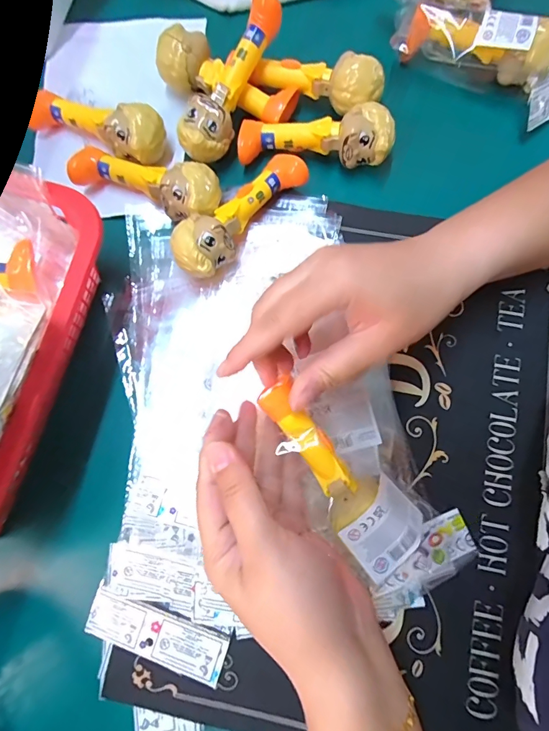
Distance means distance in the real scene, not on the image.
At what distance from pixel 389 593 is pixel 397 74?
428 mm

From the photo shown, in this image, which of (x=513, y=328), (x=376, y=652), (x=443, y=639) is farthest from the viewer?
(x=513, y=328)

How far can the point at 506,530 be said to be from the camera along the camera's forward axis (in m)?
0.268

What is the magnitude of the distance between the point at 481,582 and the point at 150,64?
50.2cm

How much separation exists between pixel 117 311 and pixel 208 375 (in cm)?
9.1

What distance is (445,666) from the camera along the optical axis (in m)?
0.254

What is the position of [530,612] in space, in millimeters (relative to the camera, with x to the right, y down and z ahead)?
(138, 134, 207)

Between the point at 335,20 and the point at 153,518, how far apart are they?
0.470 m

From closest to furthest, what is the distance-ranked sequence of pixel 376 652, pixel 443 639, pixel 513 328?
pixel 376 652
pixel 443 639
pixel 513 328

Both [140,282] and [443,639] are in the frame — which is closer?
[443,639]

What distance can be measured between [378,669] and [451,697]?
11.4 cm

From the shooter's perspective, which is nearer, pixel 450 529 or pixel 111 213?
pixel 450 529

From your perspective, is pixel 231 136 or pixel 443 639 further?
pixel 231 136

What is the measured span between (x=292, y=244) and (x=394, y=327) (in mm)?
140

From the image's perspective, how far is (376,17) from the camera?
36.0cm

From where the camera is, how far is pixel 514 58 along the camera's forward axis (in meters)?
0.305

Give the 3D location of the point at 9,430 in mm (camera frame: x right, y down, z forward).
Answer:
(-159, 39, 229)

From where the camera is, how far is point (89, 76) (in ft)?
1.163

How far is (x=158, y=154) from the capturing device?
31.7 cm

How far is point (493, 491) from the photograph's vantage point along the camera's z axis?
0.274 meters

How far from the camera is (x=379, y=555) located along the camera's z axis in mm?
219

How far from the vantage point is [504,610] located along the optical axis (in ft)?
0.850

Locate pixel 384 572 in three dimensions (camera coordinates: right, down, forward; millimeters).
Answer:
(63, 118, 219)
